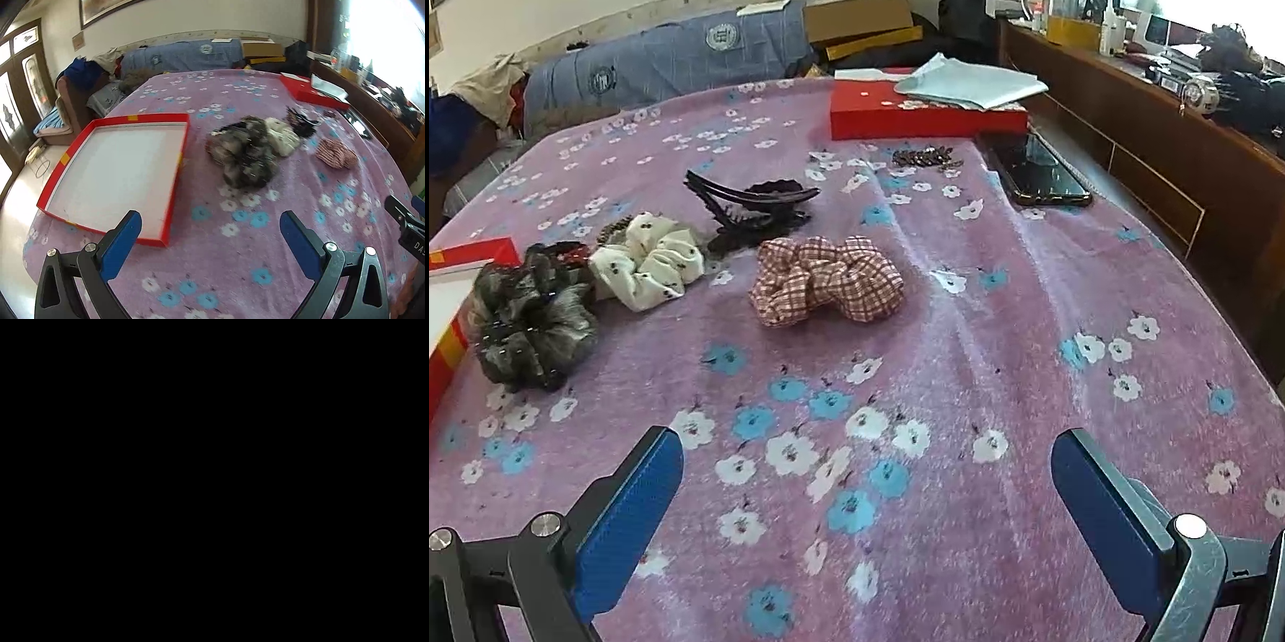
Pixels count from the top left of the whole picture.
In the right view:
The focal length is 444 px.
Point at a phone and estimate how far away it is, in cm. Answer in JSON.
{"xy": [1043, 176], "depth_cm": 39.3}
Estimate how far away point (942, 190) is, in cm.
38.8
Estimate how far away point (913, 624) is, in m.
0.14
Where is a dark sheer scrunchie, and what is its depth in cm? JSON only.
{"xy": [530, 316], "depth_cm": 21.4}
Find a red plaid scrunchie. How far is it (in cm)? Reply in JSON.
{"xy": [830, 281], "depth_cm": 24.7}
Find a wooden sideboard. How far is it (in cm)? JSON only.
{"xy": [1165, 128], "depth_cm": 44.1}
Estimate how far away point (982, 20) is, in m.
1.22
